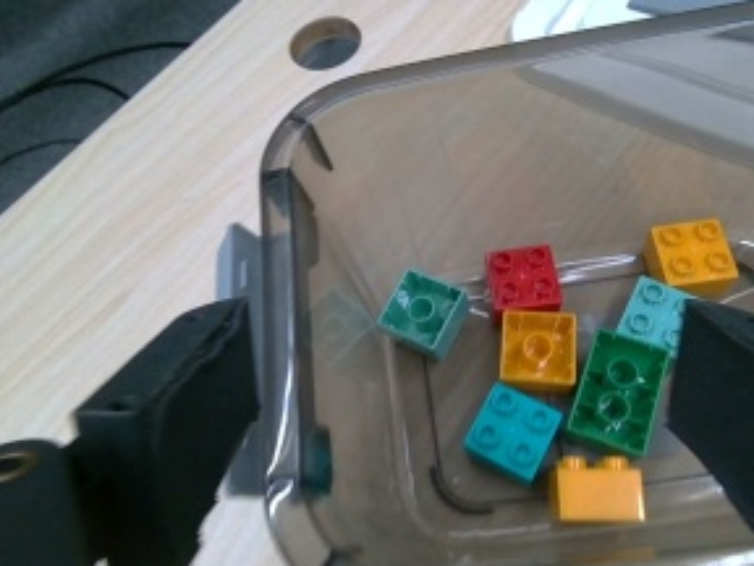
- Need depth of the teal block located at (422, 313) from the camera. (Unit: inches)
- 10.7 inches.
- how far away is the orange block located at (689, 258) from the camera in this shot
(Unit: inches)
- 10.3 inches.
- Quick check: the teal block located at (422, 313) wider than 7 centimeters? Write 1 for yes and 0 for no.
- 0
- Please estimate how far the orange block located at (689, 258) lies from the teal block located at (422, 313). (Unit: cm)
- 12.6 centimeters.
